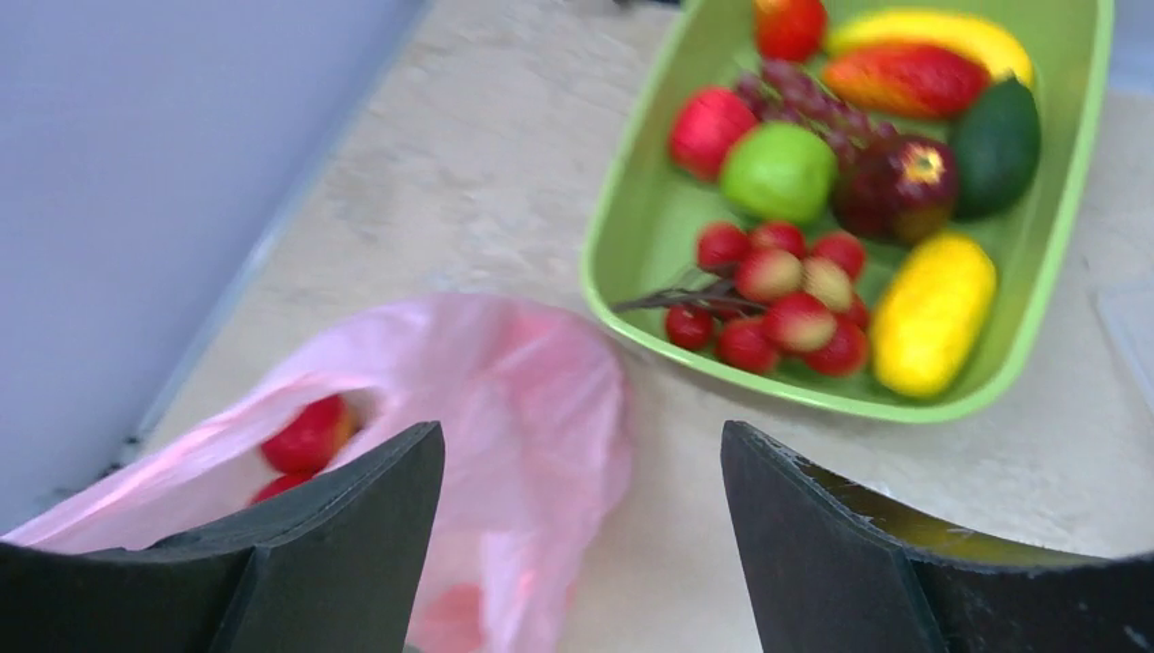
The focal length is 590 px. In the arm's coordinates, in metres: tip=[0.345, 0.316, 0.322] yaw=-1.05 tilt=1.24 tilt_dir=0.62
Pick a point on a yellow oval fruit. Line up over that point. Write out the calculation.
Yellow oval fruit: pixel (932, 312)
Where the gripper would land: (711, 537)
Error right in the image ≈ 0.153 m
Error up in the image ≈ 0.121 m
Image right, in the arm's axes = (cos(yaw), sin(yaw)) = (cos(-1.05), sin(-1.05)) = (0.498, -0.867)
Image up, in the arm's axes = (-sin(yaw), cos(yaw)) = (0.867, 0.498)
Move = error right · image right + error up · image up = 0.153 · (0.498, -0.867) + 0.121 · (0.867, 0.498) = (0.181, -0.072) m
New position = tip + move = (0.345, 0.316) + (0.181, -0.072) = (0.526, 0.244) m
Length of the move = √(0.181² + (-0.072)²) = 0.195 m
Lined up before moving (within 0.02 m)? 0.195 ≥ 0.02, so no
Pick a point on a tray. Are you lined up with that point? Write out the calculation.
Tray: pixel (640, 231)
Where the gripper would land: (711, 537)
Error right in the image ≈ -0.032 m
Error up in the image ≈ 0.230 m
Image right, in the arm's axes = (cos(yaw), sin(yaw)) = (cos(-1.05), sin(-1.05)) = (0.498, -0.867)
Image up, in the arm's axes = (-sin(yaw), cos(yaw)) = (0.867, 0.498)
Move = error right · image right + error up · image up = -0.032 · (0.498, -0.867) + 0.230 · (0.867, 0.498) = (0.183, 0.142) m
New position = tip + move = (0.345, 0.316) + (0.183, 0.142) = (0.528, 0.458) m
Length of the move = √(0.183² + 0.142²) = 0.232 m
Lined up (within 0.02 m)? 0.232 ≥ 0.02, so no
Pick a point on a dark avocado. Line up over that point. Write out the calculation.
Dark avocado: pixel (996, 143)
Where the gripper would land: (711, 537)
Error right in the image ≈ 0.214 m
Error up in the image ≈ 0.232 m
Image right, in the arm's axes = (cos(yaw), sin(yaw)) = (cos(-1.05), sin(-1.05)) = (0.498, -0.867)
Image up, in the arm's axes = (-sin(yaw), cos(yaw)) = (0.867, 0.498)
Move = error right · image right + error up · image up = 0.214 · (0.498, -0.867) + 0.232 · (0.867, 0.498) = (0.308, -0.070) m
New position = tip + move = (0.345, 0.316) + (0.308, -0.070) = (0.653, 0.246) m
Length of the move = √(0.308² + (-0.070)²) = 0.316 m
Lined up before moving (within 0.02 m)? 0.316 ≥ 0.02, so no
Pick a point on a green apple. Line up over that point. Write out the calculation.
Green apple: pixel (777, 170)
Where the gripper would land: (711, 537)
Error right in the image ≈ 0.075 m
Error up in the image ≈ 0.229 m
Image right, in the arm's axes = (cos(yaw), sin(yaw)) = (cos(-1.05), sin(-1.05)) = (0.498, -0.867)
Image up, in the arm's axes = (-sin(yaw), cos(yaw)) = (0.867, 0.498)
Move = error right · image right + error up · image up = 0.075 · (0.498, -0.867) + 0.229 · (0.867, 0.498) = (0.236, 0.049) m
New position = tip + move = (0.345, 0.316) + (0.236, 0.049) = (0.581, 0.365) m
Length of the move = √(0.236² + 0.049²) = 0.241 m
Lined up before moving (within 0.02 m)? 0.241 ≥ 0.02, so no
